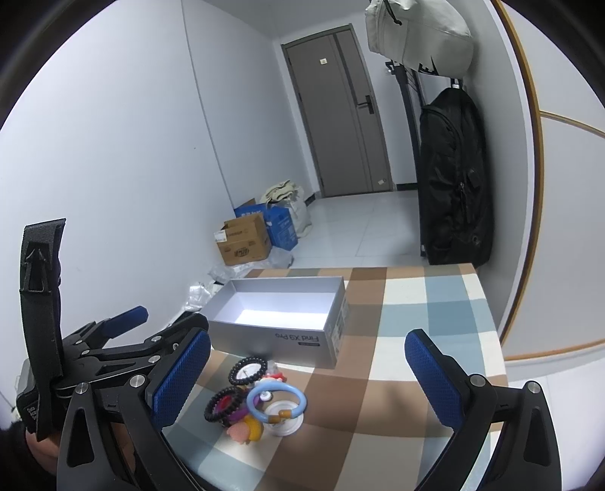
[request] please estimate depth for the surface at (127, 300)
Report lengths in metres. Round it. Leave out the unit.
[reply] 0.79
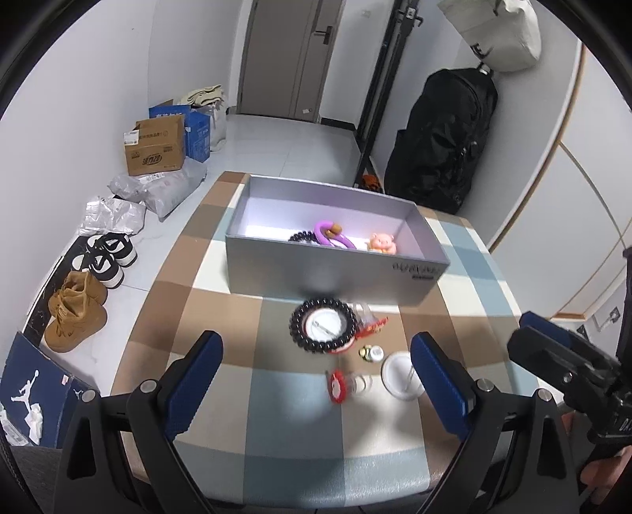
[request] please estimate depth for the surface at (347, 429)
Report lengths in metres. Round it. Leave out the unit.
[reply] 0.14
